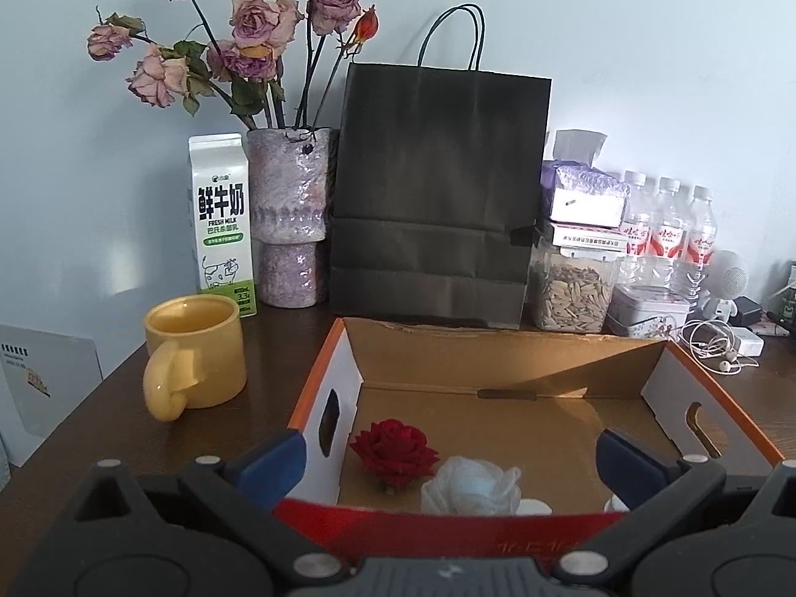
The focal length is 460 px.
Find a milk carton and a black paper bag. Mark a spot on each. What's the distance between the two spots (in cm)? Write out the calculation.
Milk carton: at (220, 218), depth: about 48.8 cm
Black paper bag: at (443, 194), depth: about 55.0 cm
Offset in the image plane: about 26.9 cm
Depth offset = 55.0 - 48.8 = 6.2 cm
Straight-line distance = sqrt(offset in the image plane^2 + depth offset^2) = sqrt(26.9^2 + 6.2^2) = 27.6 cm
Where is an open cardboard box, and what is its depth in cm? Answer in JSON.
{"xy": [669, 383], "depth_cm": 41.0}
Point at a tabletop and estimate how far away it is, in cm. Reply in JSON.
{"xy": [89, 401], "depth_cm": 33.8}
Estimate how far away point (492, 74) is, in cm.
49.4
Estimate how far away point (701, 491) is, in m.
0.08
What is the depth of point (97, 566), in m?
0.04
